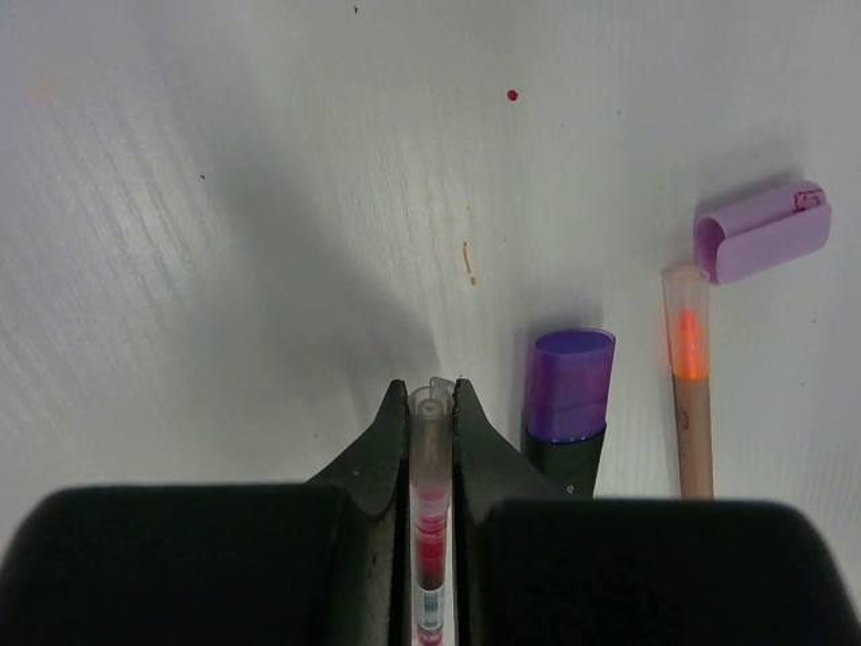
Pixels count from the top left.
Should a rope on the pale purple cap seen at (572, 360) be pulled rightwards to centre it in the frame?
no

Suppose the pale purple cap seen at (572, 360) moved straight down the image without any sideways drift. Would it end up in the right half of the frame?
yes

